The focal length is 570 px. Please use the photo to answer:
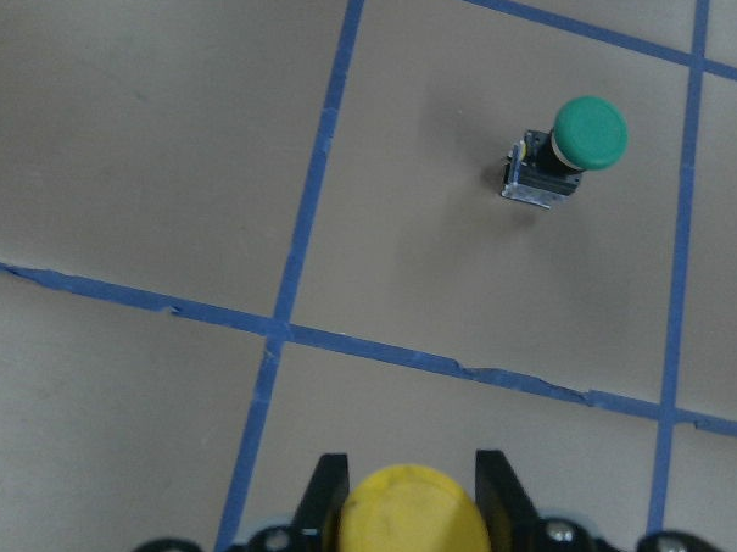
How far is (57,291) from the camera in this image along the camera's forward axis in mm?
304

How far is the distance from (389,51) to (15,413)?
29.5 centimetres

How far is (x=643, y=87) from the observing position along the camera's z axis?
0.377 m

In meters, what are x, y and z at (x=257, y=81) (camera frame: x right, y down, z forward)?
(-0.066, -0.117, 0.340)

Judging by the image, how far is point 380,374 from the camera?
1.050 ft

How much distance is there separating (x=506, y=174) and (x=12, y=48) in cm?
29.7

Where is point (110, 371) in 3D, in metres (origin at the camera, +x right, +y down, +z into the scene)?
(-0.138, 0.051, 0.301)

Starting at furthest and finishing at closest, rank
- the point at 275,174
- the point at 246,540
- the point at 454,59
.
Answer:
the point at 454,59 → the point at 275,174 → the point at 246,540

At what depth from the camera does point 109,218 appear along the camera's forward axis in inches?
12.38

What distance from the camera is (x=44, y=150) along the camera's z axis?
316mm

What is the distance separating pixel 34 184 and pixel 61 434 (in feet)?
0.448

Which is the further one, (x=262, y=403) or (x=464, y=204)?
(x=464, y=204)

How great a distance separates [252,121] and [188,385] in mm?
156

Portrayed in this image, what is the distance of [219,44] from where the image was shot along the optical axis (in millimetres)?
341

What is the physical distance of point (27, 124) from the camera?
0.317m

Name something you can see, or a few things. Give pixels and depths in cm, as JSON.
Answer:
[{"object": "green button", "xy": [581, 139], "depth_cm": 27.8}, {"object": "yellow button", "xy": [407, 530], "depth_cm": 13.0}]

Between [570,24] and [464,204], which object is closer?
[464,204]

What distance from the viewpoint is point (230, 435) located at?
0.996ft
